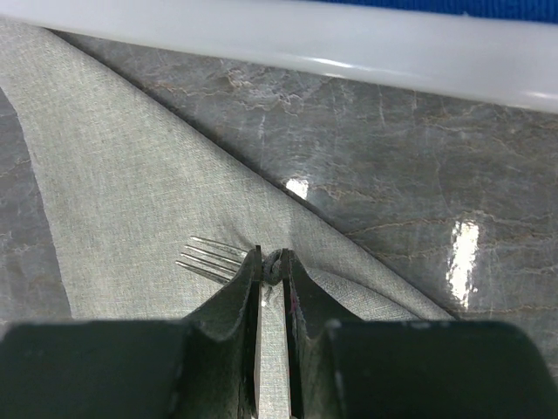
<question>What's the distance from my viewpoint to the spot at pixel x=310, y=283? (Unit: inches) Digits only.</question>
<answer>4.1</answer>
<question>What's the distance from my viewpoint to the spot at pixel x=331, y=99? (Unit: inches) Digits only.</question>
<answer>6.8</answer>
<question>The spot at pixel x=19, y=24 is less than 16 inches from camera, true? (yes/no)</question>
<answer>yes</answer>
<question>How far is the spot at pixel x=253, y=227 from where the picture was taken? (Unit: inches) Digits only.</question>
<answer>7.5</answer>
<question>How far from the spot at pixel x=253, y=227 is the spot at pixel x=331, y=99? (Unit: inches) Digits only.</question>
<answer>3.1</answer>
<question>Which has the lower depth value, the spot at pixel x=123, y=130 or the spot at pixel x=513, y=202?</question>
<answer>spot at pixel x=513, y=202</answer>
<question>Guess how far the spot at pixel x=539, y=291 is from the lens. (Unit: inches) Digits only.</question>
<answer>6.1</answer>
